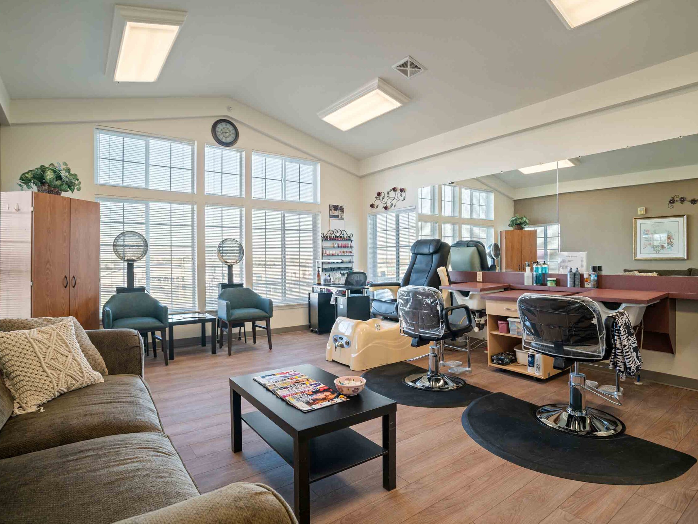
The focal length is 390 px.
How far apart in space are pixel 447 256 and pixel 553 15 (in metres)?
2.51

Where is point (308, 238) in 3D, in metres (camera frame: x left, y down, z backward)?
(0.66, -0.39, -6.54)

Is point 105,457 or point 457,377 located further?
point 457,377

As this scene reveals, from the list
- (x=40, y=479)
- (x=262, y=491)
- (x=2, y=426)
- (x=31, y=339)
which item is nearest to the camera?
(x=262, y=491)

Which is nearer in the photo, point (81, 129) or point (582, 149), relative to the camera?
point (582, 149)

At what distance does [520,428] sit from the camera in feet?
8.40

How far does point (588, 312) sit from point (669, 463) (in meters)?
0.88

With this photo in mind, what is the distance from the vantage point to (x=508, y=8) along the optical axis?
2979 mm

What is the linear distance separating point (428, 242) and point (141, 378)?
131 inches

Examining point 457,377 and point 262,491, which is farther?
point 457,377

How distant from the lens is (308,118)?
5.62 meters

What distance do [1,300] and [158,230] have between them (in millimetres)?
1875

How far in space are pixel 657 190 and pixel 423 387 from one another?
8.66 ft

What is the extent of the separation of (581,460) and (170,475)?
2125 mm

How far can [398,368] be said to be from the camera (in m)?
3.97

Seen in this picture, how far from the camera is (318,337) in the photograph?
5681 millimetres

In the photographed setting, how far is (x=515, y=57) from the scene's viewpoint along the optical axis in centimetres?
347

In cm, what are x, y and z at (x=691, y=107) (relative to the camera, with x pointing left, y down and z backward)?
(-283, -128, -312)

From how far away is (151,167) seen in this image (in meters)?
5.28

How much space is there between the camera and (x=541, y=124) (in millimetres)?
4055

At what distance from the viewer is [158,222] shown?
5311mm

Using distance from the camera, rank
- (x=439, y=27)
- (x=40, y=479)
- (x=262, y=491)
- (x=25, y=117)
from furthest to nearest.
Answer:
(x=25, y=117) > (x=439, y=27) > (x=40, y=479) > (x=262, y=491)

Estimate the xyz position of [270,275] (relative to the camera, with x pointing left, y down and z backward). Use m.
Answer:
(1.21, 0.22, -6.11)
